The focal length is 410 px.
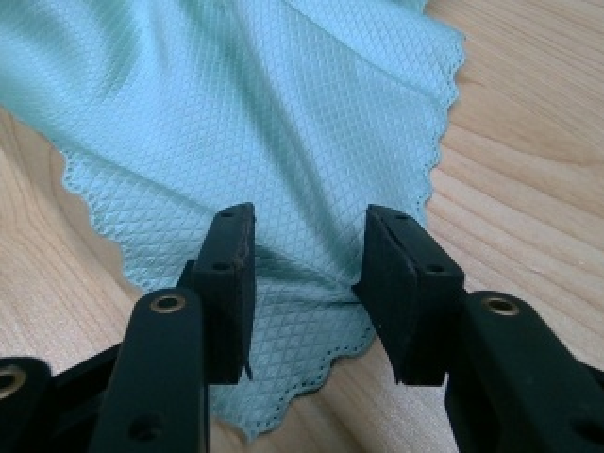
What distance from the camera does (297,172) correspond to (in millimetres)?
110

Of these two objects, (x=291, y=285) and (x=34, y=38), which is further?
(x=34, y=38)

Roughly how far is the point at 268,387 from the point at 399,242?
4.0cm

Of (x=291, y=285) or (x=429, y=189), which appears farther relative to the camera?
(x=429, y=189)

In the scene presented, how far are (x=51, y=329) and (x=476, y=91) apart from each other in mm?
157

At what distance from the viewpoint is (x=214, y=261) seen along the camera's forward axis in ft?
0.24

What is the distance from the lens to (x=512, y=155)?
0.455 feet

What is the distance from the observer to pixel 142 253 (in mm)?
98

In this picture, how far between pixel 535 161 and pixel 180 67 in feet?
0.40

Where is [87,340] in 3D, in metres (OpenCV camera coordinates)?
(-0.054, 0.029, 0.099)

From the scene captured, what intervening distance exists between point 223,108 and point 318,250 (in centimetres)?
5.9

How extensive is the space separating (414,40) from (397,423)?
126 millimetres

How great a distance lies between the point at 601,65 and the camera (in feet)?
0.54

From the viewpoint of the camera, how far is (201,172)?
0.11m

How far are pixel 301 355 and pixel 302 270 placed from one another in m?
0.02

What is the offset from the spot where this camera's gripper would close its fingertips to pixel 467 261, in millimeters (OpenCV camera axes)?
(44, 3, 5)

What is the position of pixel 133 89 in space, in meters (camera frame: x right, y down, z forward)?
(-0.057, -0.047, 0.136)

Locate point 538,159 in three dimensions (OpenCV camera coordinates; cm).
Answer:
(7.7, -2.2, 13.8)

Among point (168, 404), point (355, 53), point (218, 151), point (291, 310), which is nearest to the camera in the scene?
point (168, 404)

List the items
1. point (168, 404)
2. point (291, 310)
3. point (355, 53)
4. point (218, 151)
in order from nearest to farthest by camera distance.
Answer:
point (168, 404)
point (291, 310)
point (218, 151)
point (355, 53)

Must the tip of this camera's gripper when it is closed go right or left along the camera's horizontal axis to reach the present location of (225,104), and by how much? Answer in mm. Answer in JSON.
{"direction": "left", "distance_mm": 26}

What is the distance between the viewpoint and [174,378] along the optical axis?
0.172 ft

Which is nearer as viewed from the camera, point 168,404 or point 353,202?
point 168,404

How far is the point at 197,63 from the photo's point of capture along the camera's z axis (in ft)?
0.45

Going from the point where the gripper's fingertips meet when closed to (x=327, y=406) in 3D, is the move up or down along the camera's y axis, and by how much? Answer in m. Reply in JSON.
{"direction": "down", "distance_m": 0.035}

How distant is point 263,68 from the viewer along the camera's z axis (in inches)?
5.02

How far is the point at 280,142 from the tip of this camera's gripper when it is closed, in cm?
3.2
